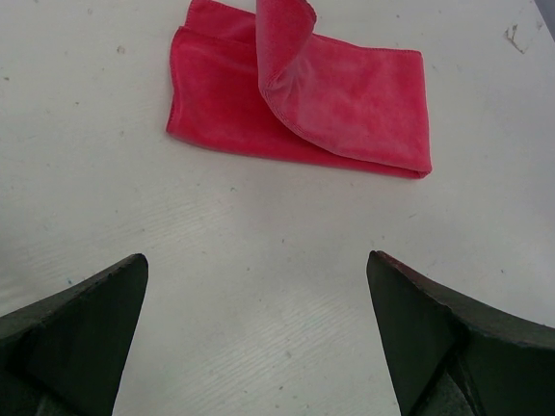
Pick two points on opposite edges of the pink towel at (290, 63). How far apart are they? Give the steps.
Physical span ~ 28.9 cm
Opposite edges: (172, 47), (423, 82)
Span in the image = sqrt((423 - 172)**2 + (82 - 47)**2) = 253 px
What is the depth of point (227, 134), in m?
0.359
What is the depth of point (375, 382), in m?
0.371
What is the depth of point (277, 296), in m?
0.356
